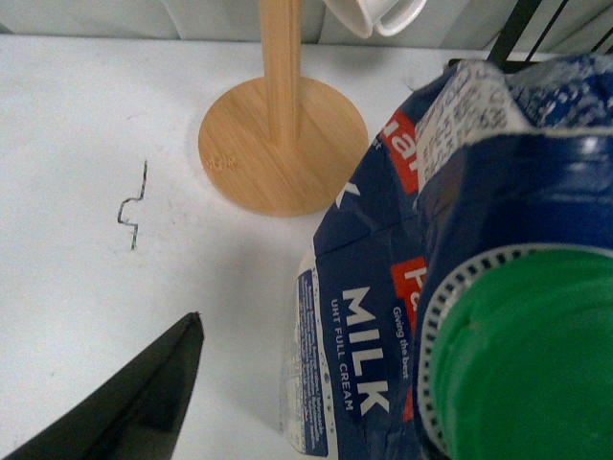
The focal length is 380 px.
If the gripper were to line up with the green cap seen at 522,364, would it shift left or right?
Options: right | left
right
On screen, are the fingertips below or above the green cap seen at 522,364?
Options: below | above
above
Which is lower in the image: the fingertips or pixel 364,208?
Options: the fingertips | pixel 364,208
the fingertips
